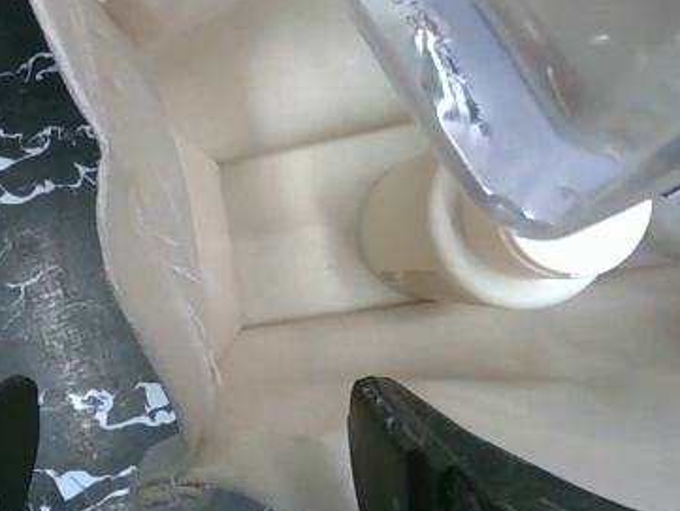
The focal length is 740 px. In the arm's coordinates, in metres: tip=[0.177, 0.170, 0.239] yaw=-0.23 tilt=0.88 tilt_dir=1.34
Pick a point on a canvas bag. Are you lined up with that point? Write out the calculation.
Canvas bag: at (675, 391)
Spot straight below the gripper: (194, 387)
Offset right in the image ~ 0.180 m
Offset up in the image ~ -0.015 m
Image right, in the arm's axes = (cos(yaw), sin(yaw)) = (cos(-0.23), sin(-0.23)) = (0.974, -0.228)
Image up, in the arm's axes = (-sin(yaw), cos(yaw)) = (0.228, 0.974)
Move = offset right * image right + offset up * image up = 0.180 * (0.974, -0.228) + (-0.015) * (0.228, 0.974) = (0.172, -0.056) m
New position = tip + move = (0.177, 0.170) + (0.172, -0.056) = (0.349, 0.114) m
Length of the move = sqrt(0.172**2 + (-0.056)**2) = 0.181 m
Lined up (within 0.02 m)? 0.181 >= 0.02, so no
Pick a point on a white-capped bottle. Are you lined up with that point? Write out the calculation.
White-capped bottle: at (428, 242)
Spot straight below the gripper: (194, 387)
Offset right in the image ~ 0.080 m
Offset up in the image ~ 0.039 m
Image right, in the arm's axes = (cos(yaw), sin(yaw)) = (cos(-0.23), sin(-0.23)) = (0.974, -0.228)
Image up, in the arm's axes = (-sin(yaw), cos(yaw)) = (0.228, 0.974)
Move = offset right * image right + offset up * image up = 0.080 * (0.974, -0.228) + 0.039 * (0.228, 0.974) = (0.087, 0.020) m
New position = tip + move = (0.177, 0.170) + (0.087, 0.020) = (0.264, 0.190) m
Length of the move = sqrt(0.087**2 + 0.020**2) = 0.089 m
Lined up (within 0.02 m)? 0.089 >= 0.02, so no
